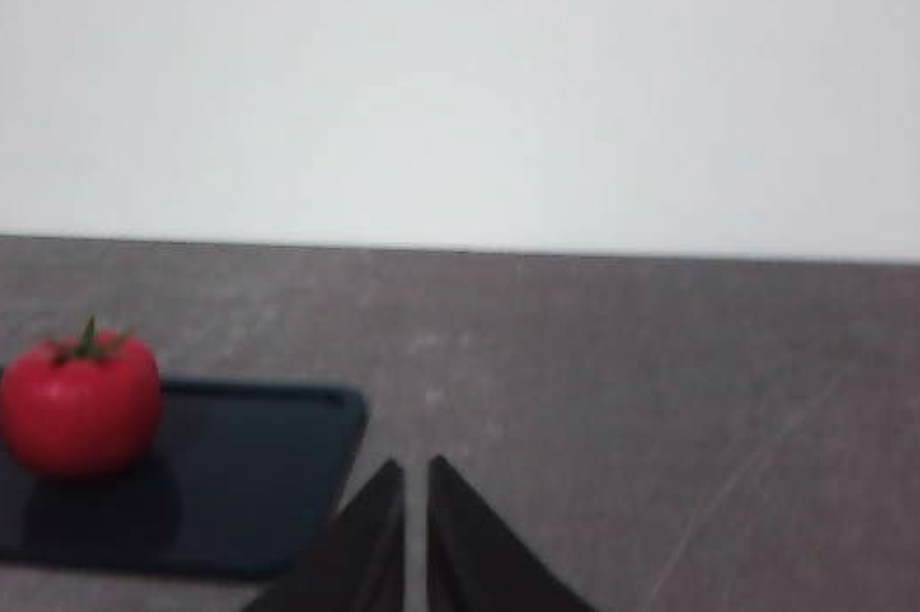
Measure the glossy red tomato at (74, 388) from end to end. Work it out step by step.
Real size ≈ 7.5 cm
Opposite edges: (51, 339), (112, 470)
Apparent size = √((112 - 51)² + (470 - 339)²) = 145 px
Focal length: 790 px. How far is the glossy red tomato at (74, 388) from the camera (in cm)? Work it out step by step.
Depth = focal length · real size / apparent size = 790 · 7.5 / 145 = 40.9 cm
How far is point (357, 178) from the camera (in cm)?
72.6
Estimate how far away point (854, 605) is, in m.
0.328
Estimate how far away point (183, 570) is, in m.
0.346
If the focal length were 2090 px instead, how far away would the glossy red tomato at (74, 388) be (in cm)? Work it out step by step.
Depth = focal length · real size / apparent size = 2090 · 7.5 / 145 = 108.1 cm
